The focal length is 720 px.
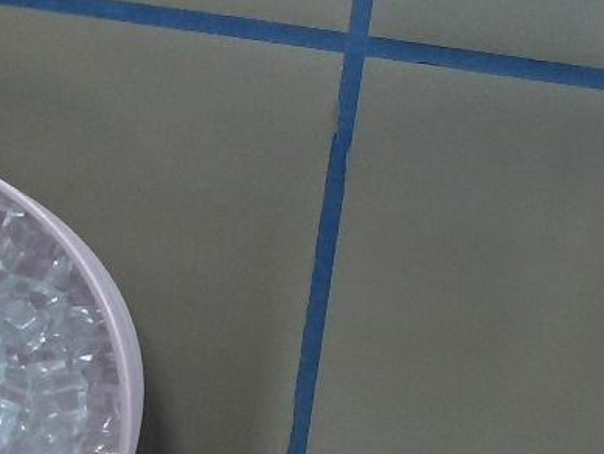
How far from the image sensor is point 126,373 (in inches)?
10.73

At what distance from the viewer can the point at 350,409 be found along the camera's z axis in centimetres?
35.7

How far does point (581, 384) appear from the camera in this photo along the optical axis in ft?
1.129

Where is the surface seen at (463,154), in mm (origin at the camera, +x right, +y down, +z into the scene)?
(80, -36, 354)

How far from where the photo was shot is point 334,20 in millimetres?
364

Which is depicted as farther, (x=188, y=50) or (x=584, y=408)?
(x=188, y=50)

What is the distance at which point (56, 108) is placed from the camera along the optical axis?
378mm

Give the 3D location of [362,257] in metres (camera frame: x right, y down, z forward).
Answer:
(0.030, 0.015, 0.358)

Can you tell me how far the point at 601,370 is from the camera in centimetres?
34.3

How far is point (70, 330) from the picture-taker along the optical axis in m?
0.313

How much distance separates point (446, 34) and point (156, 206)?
16.8cm

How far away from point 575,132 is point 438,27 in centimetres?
8.6

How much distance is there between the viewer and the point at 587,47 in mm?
349

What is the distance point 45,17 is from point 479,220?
0.784 feet

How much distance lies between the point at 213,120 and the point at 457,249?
0.138 metres

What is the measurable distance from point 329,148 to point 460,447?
0.536 feet

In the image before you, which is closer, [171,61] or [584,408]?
[584,408]

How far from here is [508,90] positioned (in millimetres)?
353

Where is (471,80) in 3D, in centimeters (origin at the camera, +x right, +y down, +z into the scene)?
(8.4, -7.3, 35.5)

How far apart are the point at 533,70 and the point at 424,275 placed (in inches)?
4.53

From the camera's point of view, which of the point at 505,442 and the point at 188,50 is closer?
the point at 505,442
